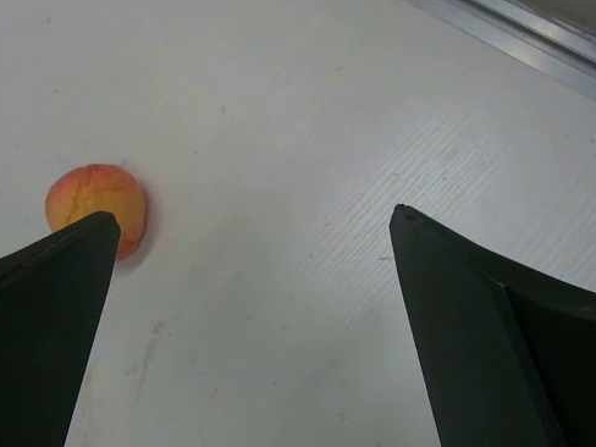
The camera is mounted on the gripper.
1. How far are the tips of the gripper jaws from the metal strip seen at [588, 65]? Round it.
26 cm.
